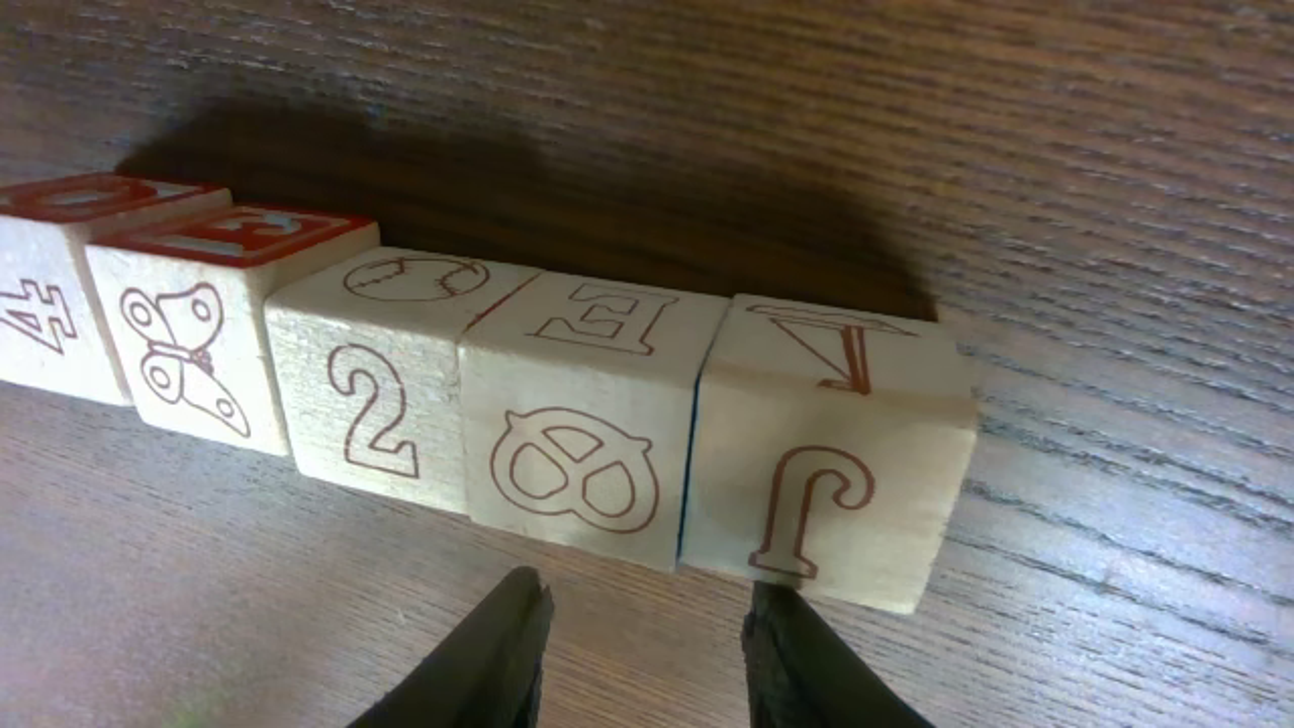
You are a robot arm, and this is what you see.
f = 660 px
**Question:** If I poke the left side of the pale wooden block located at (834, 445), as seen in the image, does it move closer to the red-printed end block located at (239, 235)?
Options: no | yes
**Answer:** no

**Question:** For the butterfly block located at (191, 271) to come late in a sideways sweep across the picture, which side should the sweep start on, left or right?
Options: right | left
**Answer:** right

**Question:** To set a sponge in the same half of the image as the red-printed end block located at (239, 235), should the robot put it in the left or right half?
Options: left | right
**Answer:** left

